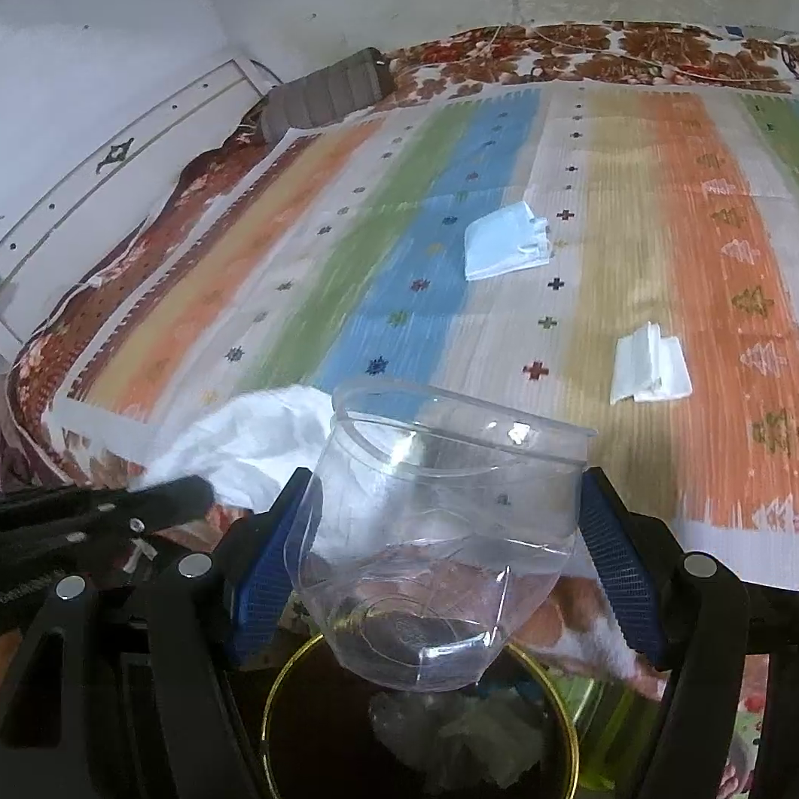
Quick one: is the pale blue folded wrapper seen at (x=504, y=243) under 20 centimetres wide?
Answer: Yes.
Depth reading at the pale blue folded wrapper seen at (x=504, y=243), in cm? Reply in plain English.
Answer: About 46.4 centimetres.
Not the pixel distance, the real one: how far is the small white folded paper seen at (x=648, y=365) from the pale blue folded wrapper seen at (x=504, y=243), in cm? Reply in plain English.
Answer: Around 21.5 centimetres.
